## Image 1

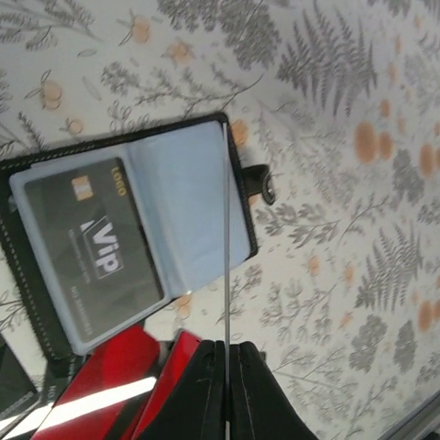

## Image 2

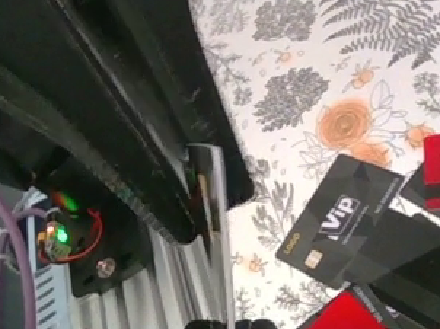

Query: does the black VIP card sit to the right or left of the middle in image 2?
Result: right
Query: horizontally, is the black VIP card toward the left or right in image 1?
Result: left
